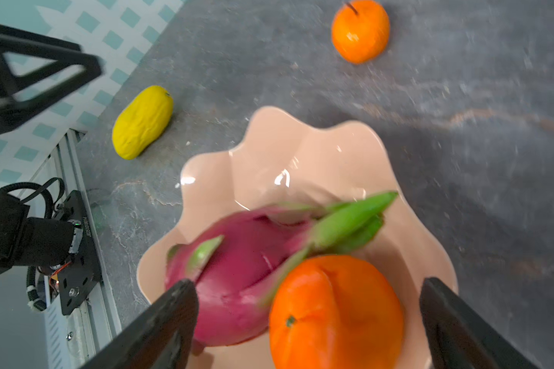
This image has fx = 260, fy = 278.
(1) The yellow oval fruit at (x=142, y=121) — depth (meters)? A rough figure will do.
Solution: About 0.38 meters
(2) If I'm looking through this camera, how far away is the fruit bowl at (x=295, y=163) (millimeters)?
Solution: About 237 millimeters
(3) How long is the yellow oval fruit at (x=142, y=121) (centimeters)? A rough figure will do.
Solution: About 12 centimeters
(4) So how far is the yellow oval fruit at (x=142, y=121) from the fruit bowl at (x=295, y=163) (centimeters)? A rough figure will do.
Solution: About 28 centimeters
